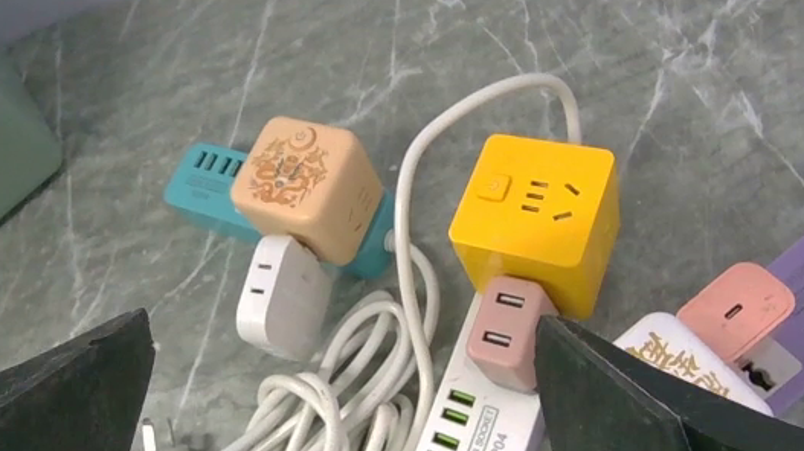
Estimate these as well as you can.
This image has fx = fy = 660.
Between the teal power strip @ column 197, row 194 and the beige cube plug @ column 305, row 191, my fingertips are closest to the beige cube plug.
